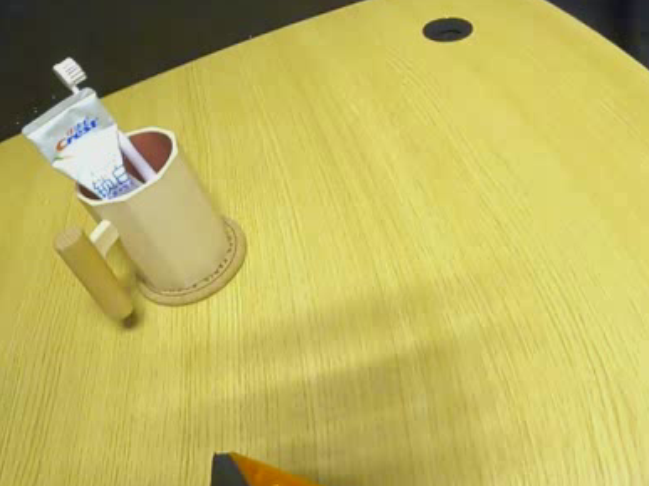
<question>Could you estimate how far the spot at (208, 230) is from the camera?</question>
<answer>0.359 meters.</answer>
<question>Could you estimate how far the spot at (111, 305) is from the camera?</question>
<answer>0.333 meters.</answer>
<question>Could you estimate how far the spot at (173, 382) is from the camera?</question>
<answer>0.317 meters.</answer>
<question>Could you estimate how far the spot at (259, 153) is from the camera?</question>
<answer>0.463 meters.</answer>
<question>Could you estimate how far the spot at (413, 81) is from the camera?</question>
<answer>0.480 meters.</answer>
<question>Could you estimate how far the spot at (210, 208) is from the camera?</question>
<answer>0.363 meters.</answer>
